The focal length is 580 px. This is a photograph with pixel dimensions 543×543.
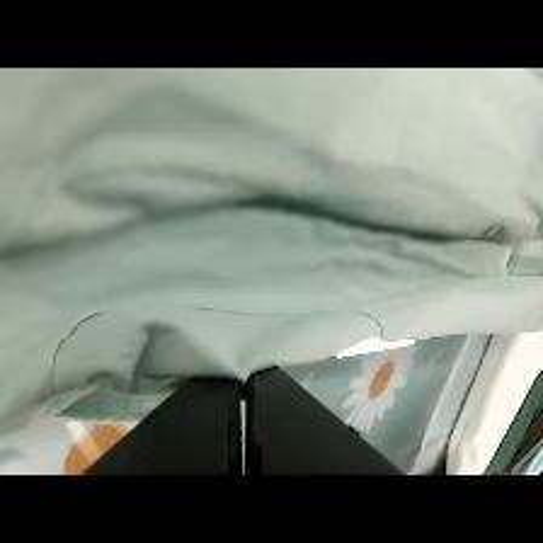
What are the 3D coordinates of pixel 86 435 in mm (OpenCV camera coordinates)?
(-85, 79, 297)

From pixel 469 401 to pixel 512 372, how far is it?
0.071 meters

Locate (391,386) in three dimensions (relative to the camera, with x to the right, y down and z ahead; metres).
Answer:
(0.136, 0.104, 0.572)

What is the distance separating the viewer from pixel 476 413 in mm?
768

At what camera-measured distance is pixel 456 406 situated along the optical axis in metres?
0.744

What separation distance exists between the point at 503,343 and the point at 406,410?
208 mm

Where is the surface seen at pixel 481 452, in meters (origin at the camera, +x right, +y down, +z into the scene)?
(0.304, 0.228, 0.774)

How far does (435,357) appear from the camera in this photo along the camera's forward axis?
0.623m

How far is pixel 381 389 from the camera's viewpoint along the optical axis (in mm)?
557

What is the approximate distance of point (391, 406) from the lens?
0.591 m

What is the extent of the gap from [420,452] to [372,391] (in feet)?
0.711

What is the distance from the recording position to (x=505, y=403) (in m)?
0.790

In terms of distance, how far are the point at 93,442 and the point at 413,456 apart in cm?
49.9

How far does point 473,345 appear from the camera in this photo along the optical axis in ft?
2.279

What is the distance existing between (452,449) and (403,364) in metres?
0.271

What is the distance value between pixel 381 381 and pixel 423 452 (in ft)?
0.710

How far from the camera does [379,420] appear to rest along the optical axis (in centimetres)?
58.2

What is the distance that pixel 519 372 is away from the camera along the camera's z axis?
780mm
